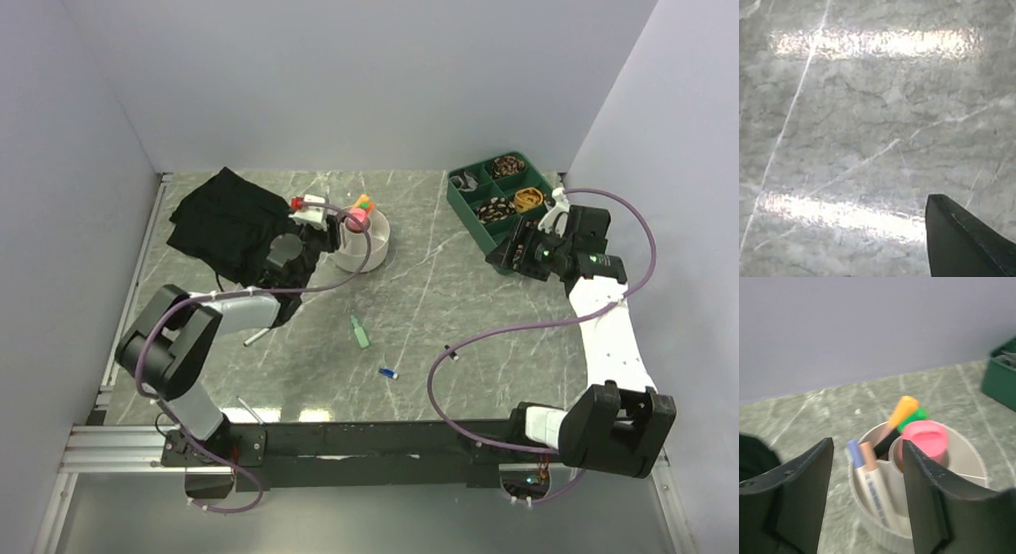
Estimate the camera's range to the spot at pixel (1007, 138). Tell me briefly.
Answer:
0.31 metres or so.
Does the spot at pixel (922, 150) appear closer to the camera than the spot at pixel (761, 162) in this picture? True or false?
Answer:
true
From the camera, how far is the spot at pixel (942, 237)? Tell me briefly.
Answer:
About 0.13 metres from the camera.
How far does the spot at pixel (810, 184) lie from the point of view of this shot? Tell me briefly.
Answer:
It's roughly 0.37 metres from the lens.
the depth at the spot at pixel (1007, 69)? Tell me briefly.
Answer:
0.30 metres.
